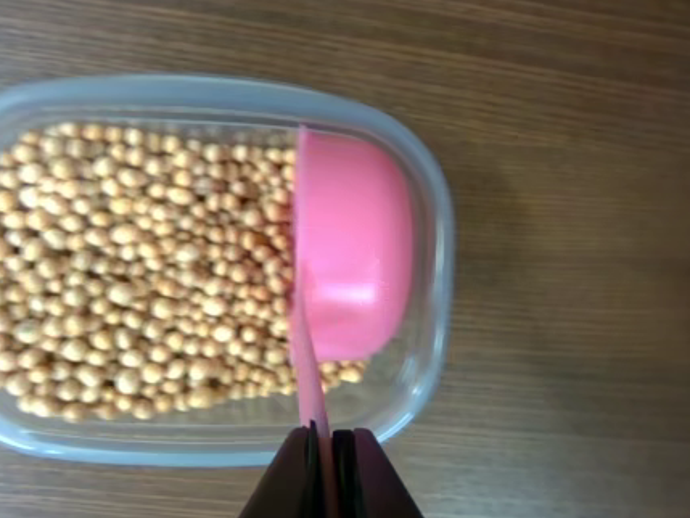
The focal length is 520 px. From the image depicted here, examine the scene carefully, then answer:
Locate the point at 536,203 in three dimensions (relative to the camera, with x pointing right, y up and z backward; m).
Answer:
(0.090, 0.026, -0.248)

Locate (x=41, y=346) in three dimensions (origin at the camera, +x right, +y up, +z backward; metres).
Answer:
(-0.097, -0.028, -0.163)

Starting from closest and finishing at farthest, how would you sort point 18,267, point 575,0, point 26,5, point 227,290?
point 18,267 → point 227,290 → point 26,5 → point 575,0

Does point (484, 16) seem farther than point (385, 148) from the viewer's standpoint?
Yes

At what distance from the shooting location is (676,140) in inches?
10.05

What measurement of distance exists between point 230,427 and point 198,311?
42 mm

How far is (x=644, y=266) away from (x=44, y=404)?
0.864 ft

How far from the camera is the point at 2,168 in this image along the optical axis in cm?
15.5

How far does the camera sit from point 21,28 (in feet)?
0.70

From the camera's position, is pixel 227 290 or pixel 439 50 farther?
pixel 439 50

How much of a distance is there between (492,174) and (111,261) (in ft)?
0.55

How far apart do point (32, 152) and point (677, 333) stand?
292 mm

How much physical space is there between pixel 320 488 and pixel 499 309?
0.617 feet

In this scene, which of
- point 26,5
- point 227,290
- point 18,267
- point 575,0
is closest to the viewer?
point 18,267

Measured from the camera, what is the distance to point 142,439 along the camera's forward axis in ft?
0.53

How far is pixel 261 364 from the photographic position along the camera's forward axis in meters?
0.19

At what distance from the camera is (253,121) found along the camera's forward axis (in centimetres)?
16.4

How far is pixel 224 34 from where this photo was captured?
0.22 m

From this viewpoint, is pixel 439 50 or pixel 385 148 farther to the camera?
pixel 439 50

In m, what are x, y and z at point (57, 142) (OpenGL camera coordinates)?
(-0.089, 0.036, -0.158)

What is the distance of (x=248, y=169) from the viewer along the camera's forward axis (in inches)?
7.60

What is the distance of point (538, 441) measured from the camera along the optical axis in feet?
0.84

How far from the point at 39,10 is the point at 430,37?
0.17 meters
